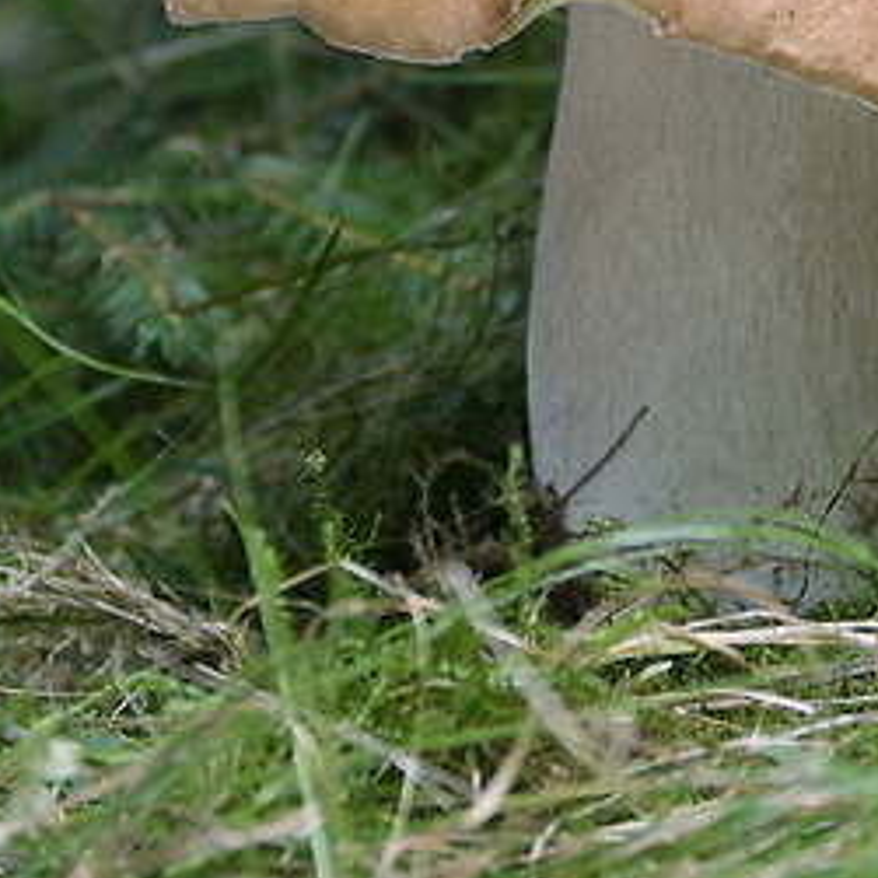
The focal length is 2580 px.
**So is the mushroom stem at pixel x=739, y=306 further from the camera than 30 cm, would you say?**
Yes.

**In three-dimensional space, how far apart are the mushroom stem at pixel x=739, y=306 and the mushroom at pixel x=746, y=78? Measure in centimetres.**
The Euclidean distance from the mushroom stem at pixel x=739, y=306 to the mushroom at pixel x=746, y=78 measures 3.7 cm.

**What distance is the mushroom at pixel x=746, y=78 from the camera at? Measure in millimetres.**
The mushroom at pixel x=746, y=78 appears at a camera distance of 399 mm.

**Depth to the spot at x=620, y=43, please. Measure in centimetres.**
Relative to the camera, the spot at x=620, y=43 sits at a depth of 40.5 cm.

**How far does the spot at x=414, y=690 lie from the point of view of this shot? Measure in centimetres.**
The camera is separated from the spot at x=414, y=690 by 32.7 cm.

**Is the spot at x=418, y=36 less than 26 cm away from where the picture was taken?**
No.

